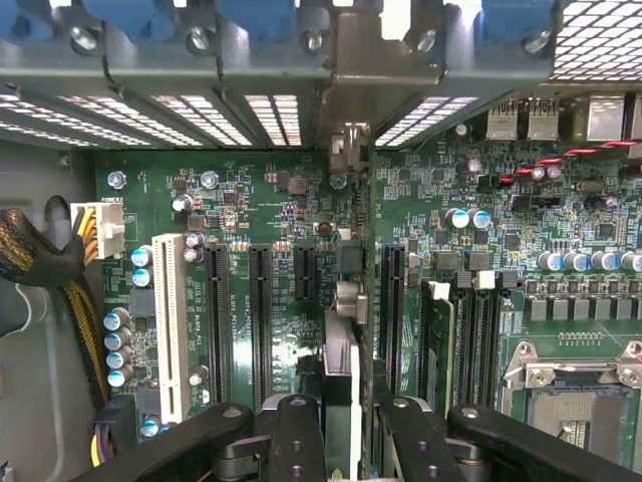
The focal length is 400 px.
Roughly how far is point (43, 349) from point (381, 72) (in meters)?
0.16

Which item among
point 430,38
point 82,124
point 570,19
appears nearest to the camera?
point 430,38

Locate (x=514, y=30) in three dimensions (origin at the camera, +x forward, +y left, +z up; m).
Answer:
(0.066, -0.033, 0.037)

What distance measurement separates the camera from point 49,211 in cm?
16.0

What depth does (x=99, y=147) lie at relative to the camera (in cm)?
16.7

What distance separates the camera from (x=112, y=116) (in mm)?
108

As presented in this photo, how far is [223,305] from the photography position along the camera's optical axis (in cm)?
18.6

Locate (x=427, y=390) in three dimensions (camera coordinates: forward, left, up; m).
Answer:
(0.187, -0.051, -0.068)

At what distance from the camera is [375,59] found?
7.5 cm

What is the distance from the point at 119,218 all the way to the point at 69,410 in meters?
0.09

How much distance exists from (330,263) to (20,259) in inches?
4.63

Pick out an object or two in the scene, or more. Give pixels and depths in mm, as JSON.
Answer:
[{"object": "processor socket", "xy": [573, 413], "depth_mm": 197}, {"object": "gpu", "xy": [340, 368], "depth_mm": 122}]

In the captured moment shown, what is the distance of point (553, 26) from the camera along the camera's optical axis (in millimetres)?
69

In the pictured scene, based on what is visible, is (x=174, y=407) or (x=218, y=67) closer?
(x=218, y=67)

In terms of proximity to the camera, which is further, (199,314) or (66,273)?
(199,314)

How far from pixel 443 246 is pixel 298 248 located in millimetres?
69

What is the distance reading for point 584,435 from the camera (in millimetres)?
199

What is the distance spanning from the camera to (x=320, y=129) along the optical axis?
12.7 centimetres
